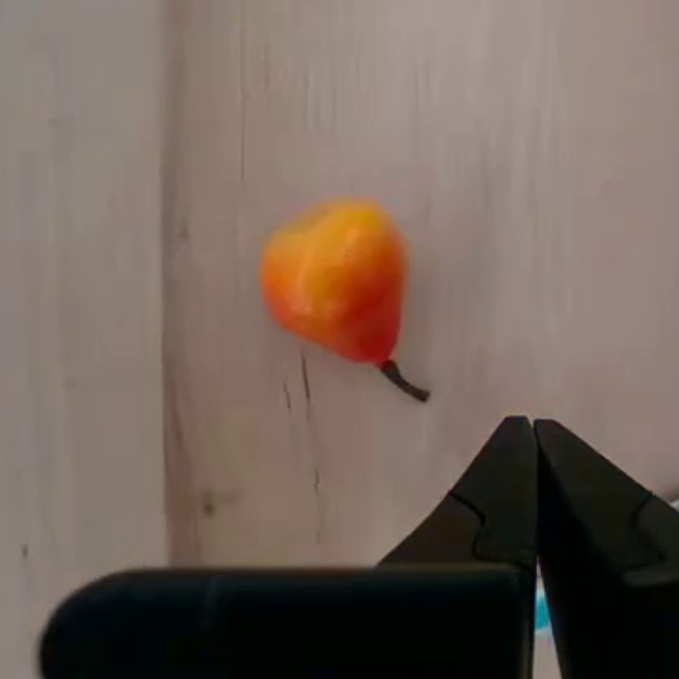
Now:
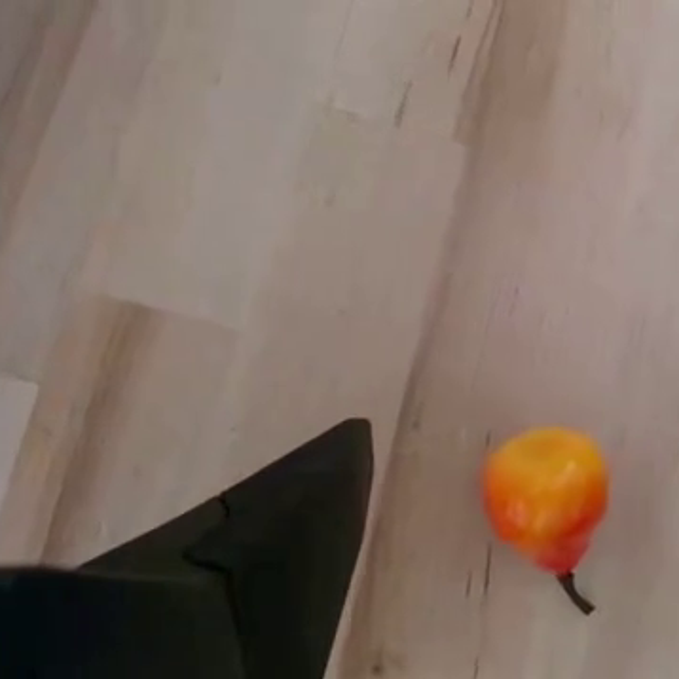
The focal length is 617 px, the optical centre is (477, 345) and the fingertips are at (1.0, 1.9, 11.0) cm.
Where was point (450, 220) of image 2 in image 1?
out of view
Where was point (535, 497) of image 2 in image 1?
[310, 275]
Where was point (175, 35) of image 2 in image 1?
out of view
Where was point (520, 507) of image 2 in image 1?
[298, 290]
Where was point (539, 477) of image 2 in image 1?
[309, 250]
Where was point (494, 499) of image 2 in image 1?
[270, 290]
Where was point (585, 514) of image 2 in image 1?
[378, 286]
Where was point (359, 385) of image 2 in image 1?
[101, 206]
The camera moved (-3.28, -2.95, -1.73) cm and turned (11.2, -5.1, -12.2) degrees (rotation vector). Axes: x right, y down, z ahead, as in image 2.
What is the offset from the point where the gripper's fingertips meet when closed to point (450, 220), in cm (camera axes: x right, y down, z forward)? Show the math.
In image 1: out of view, so can't triangulate
Depth by eye ≈ 16.7 cm
Right of the camera = (x - centre x) · depth / focal length = (450 - 477) · 16.7 / 617 = -0.7 cm
Down from the camera = (y - centre y) · depth / focal length = (220 - 345) · 16.7 / 617 = -3.4 cm
Offset = (right, down, depth) - fingertips = (-0.7, -3.4, 16.7) - (1.0, 1.9, 11.0) = (-1.7, -5.3, 5.7) cm
Between the fingers? no
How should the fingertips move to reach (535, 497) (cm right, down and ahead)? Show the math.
In image 1: (310, 275)
Lens distortion: small
Corrected for the turn = (310, 275) rotated by (-11.2, 5.1, 12.2) degrees = (374, 368)
Shift in x = 374 - 535 = -161 px
Pixels from centre = 374 - 477 = -103 px
Depth = (focal length · move right - pixels from centre · move ahead) / shift = (617 · (-3.28) - (-103) · (-1.73)) / (-161) = (-2023.76 - 178.19) / (-161) = -2201.95 / (-161) = 13.7 cm
Right of the camera = (x - centre x) · depth / focal length = (535 - 477) · 13.7 / 617 = 1.3 cm
Down from the camera = (y - centre y) · depth / focal length = (497 - 345) · 13.7 / 617 = 3.4 cm
Offset = (right, down, depth) - fingertips = (1.3, 3.4, 13.7) - (1.0, 1.9, 11.0) = (0.3, 1.5, 2.7) cm
Between the fingers? no
